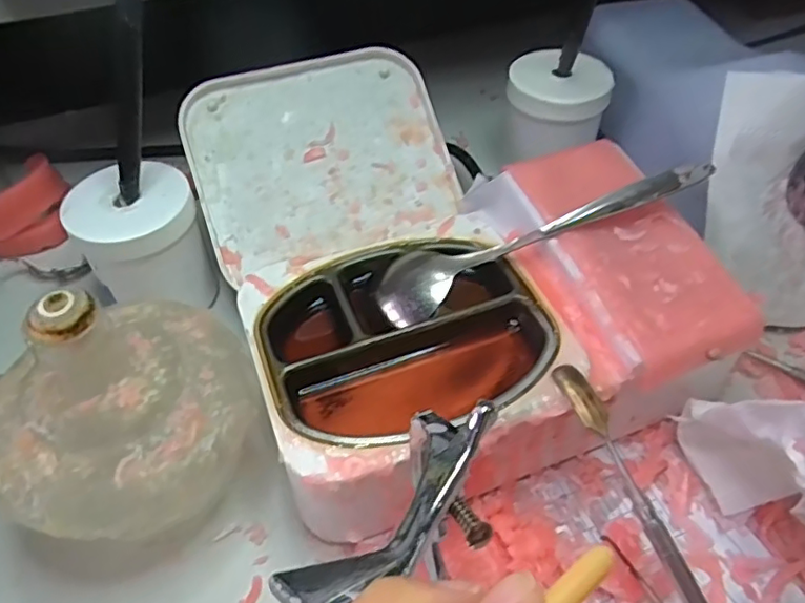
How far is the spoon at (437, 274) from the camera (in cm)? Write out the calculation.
Edges: (393, 325), (712, 164)
True size parallel to the image plane ≈ 15.1 cm
Size in pixels = √((712 - 393)² + (325 - 164)²) = 357 px
Focal length ≈ 630 px
Distance from the camera = focal length × true size / size in pixels = 630 × 15.1 / 357 = 26.6 cm
